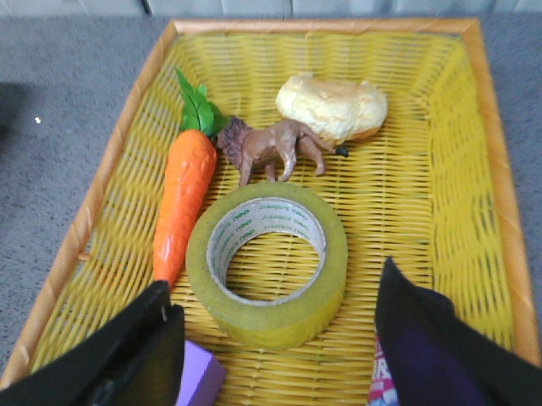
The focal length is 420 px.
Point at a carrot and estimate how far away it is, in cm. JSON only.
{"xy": [190, 165], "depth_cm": 34.4}
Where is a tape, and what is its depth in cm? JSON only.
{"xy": [281, 323], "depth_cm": 25.5}
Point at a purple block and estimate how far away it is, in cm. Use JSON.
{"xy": [204, 375], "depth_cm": 23.9}
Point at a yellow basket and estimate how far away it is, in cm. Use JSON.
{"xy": [420, 194], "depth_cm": 34.7}
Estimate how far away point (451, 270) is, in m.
0.292
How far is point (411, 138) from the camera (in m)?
0.375
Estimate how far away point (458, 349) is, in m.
0.075
